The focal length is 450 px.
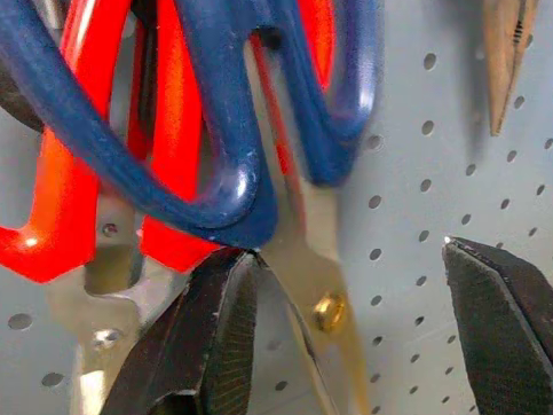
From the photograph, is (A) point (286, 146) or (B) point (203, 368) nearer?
(B) point (203, 368)

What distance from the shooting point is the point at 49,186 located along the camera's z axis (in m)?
0.081

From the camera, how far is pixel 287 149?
0.098m

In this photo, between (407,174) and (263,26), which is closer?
(263,26)

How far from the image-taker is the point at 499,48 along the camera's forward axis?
0.140 m

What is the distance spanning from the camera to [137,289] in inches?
3.84

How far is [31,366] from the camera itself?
0.459 ft

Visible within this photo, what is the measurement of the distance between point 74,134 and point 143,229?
2.6 cm

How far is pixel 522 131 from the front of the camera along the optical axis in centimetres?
18.2

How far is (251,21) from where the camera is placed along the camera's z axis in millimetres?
82

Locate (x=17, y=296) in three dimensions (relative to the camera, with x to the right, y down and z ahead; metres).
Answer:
(-0.072, 0.025, 0.129)

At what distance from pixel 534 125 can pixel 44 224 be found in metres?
0.185

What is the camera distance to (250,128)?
3.29 inches

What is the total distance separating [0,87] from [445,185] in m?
0.150

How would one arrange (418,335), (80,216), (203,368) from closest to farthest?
(203,368), (80,216), (418,335)

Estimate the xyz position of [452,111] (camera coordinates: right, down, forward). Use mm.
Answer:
(66, -36, 165)

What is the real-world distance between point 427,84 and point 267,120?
8.6 centimetres

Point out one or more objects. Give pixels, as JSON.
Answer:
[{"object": "blade", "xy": [318, 280]}]
